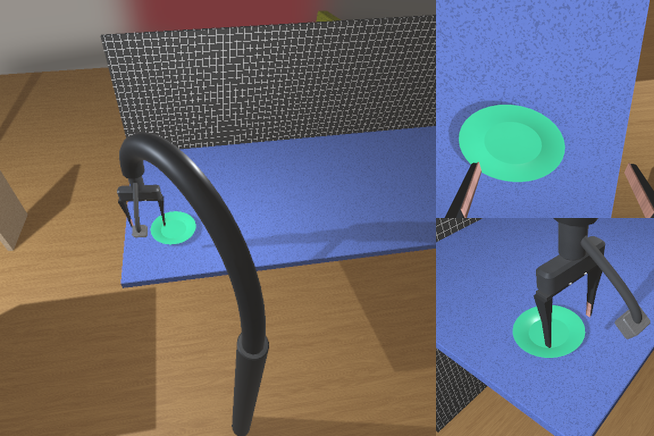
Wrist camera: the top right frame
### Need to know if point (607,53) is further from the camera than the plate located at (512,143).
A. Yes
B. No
B. No

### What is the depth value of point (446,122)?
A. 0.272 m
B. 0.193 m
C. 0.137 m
A. 0.272 m

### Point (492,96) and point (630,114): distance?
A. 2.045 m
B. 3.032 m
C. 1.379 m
C. 1.379 m

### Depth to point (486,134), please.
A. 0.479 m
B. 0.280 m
B. 0.280 m

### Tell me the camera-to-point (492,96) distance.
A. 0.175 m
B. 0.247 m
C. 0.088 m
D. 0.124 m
B. 0.247 m

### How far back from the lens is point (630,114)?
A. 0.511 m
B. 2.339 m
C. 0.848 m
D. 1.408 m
D. 1.408 m

